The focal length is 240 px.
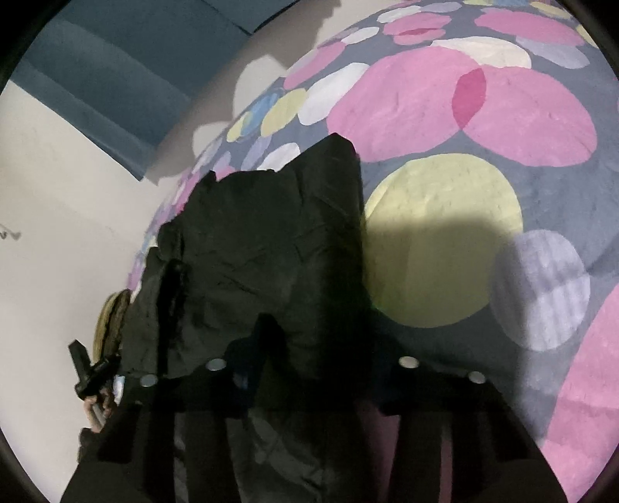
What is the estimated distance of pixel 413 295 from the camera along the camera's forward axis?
0.099 m

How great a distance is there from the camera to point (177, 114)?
1.592 ft

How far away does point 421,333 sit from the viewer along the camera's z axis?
0.089 metres

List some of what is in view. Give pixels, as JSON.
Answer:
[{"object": "cushion", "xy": [112, 325]}, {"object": "jacket", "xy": [263, 232]}]

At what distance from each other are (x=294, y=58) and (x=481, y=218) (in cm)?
65.9

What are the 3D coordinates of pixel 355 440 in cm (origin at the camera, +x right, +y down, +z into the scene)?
(1.8, 7.9, 8.0)

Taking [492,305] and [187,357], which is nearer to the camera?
[492,305]

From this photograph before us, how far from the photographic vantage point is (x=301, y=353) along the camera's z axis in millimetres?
97

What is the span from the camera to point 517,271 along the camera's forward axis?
0.069 metres

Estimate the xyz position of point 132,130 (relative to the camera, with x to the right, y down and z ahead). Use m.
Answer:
(-0.543, -0.386, 0.476)

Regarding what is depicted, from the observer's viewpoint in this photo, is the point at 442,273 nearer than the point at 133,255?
Yes

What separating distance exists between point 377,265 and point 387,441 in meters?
0.086

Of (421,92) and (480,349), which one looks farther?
(421,92)

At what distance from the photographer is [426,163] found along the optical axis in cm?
12.0

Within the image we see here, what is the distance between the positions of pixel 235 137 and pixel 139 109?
388 mm

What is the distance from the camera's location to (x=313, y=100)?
0.835 ft

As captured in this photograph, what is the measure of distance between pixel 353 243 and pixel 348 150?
71 mm

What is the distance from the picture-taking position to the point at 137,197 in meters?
0.819
